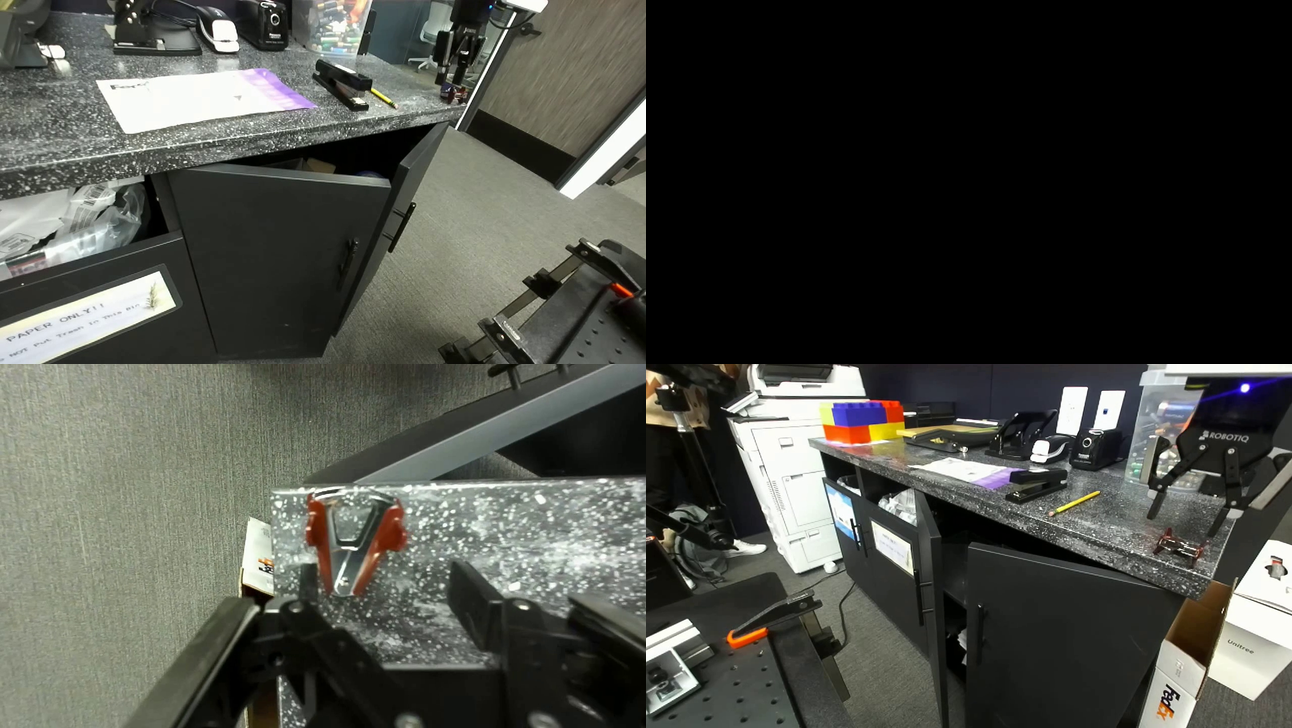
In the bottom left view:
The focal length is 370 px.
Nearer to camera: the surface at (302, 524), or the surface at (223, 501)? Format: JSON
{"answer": "surface at (302, 524)"}
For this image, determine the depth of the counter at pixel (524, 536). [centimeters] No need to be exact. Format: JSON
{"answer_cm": 20}
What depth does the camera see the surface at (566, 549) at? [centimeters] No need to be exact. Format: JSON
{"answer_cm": 20}
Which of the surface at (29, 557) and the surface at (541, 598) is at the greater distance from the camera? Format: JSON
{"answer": "surface at (29, 557)"}
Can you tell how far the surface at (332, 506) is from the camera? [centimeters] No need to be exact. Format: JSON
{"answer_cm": 19}
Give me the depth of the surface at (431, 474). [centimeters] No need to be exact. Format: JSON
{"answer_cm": 23}
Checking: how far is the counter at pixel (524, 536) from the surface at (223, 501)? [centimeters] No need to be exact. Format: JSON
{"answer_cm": 92}
